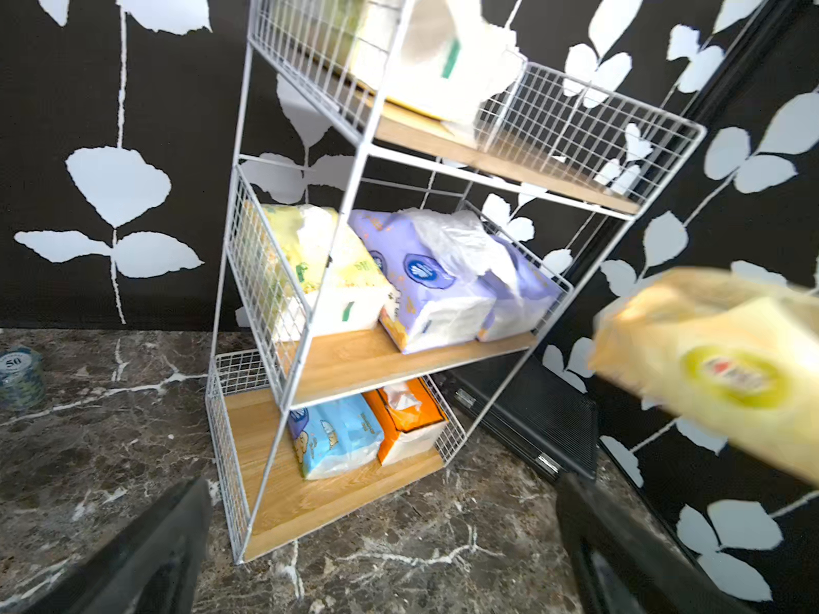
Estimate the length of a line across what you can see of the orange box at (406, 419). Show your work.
Physical size ≈ 8.9 cm
Edges: (381, 427), (441, 410)
Size in pixels = sqrt((441 - 381)^2 + (427 - 410)^2) = 62 px
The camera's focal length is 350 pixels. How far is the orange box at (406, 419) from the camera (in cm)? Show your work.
Depth = focal length * physical size / size in pixels = 350 * 8.9 / 62 = 50.2 cm
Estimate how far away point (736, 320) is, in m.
0.159
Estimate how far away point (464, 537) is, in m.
0.459
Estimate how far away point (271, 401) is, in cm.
49.0
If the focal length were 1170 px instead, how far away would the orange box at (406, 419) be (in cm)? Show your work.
Depth = focal length * physical size / size in pixels = 1170 * 8.9 / 62 = 168.0 cm
